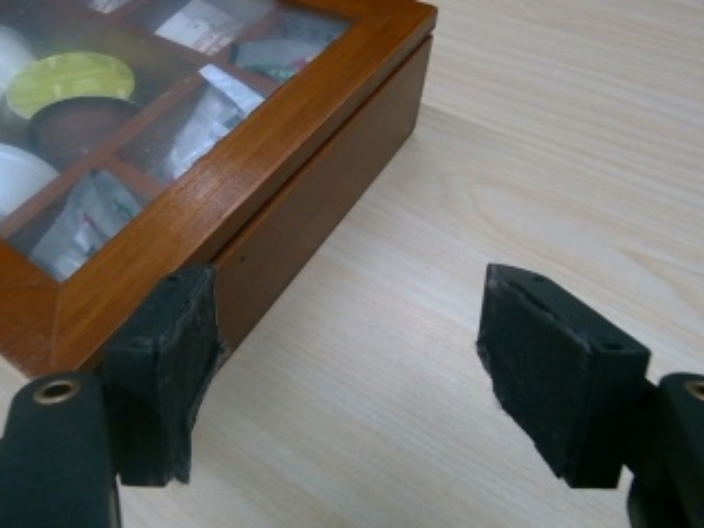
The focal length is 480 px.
Please tell me the depth of point (148, 163) as seen from the camera. Report lengths in cm. Leave out the unit.
15.7

Give me the depth of point (144, 306). Report lengths in cm. Leave out the unit.
7.7

Estimate depth: point (82, 328). Report lengths in cm. Leave out the unit.
11.1

Estimate the camera's range to point (328, 465). Report lengths in cm. Leave out the unit.
15.6

How much distance separates the camera from point (82, 163) (cm)? Leave out the unit.
15.8

Could you estimate how far point (214, 170) is from the camera (cm)? Leave out the unit.
14.2

